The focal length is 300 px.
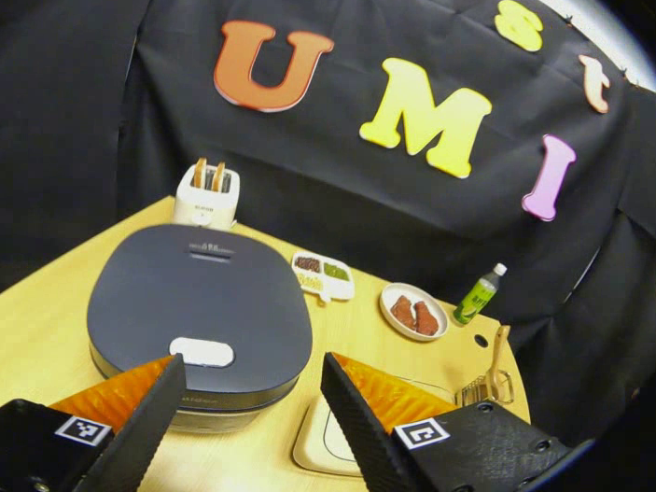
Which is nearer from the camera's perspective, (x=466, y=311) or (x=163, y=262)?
(x=163, y=262)

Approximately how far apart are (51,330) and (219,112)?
69.6cm

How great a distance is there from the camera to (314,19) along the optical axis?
563mm

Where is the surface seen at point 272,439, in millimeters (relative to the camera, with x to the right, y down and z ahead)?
(-52, 271, 291)

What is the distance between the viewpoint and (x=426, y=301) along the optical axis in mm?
731

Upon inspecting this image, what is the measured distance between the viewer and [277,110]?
69.1cm

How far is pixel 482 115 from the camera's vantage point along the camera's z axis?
0.698m

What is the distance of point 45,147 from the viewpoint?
0.442 meters

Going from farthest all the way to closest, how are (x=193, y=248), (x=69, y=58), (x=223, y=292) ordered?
(x=69, y=58), (x=193, y=248), (x=223, y=292)

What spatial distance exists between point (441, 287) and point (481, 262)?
6.32 inches

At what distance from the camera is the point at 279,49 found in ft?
1.980

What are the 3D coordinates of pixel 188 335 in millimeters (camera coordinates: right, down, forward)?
(-111, 85, 214)

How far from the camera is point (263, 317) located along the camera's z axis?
26.9cm

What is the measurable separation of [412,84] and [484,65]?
0.837 ft

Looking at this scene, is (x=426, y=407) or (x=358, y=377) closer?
(x=426, y=407)

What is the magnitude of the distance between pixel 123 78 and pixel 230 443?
3.103 feet

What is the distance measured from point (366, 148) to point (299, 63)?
0.313 m

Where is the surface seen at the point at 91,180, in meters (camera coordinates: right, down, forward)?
(-0.659, -0.212, 0.631)

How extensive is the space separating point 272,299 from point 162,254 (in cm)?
13.4

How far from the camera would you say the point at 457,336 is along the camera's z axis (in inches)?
26.07

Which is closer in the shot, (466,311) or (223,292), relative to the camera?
(223,292)

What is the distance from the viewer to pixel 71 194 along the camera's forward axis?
58.6 cm

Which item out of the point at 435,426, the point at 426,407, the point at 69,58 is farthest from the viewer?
the point at 69,58
